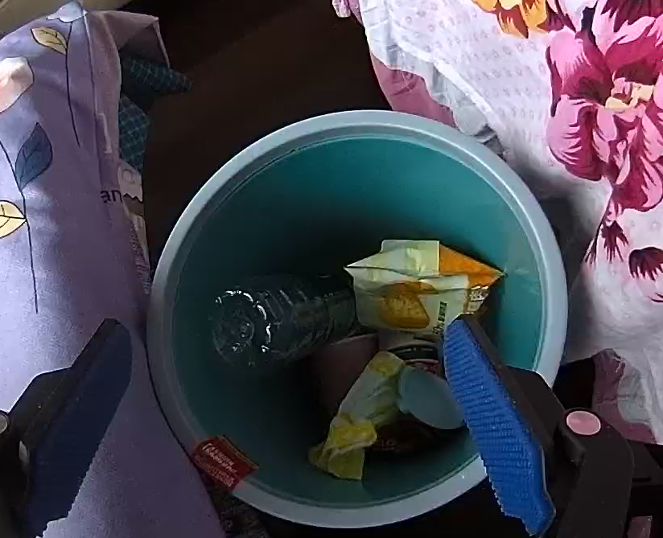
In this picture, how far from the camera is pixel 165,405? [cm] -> It's 27 cm away.
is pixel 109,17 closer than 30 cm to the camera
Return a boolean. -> false
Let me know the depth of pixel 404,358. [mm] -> Looks like 385 mm.
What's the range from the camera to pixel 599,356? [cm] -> Its depth is about 43 cm.
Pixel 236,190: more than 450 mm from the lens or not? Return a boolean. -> false
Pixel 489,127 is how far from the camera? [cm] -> Estimated at 35 cm.
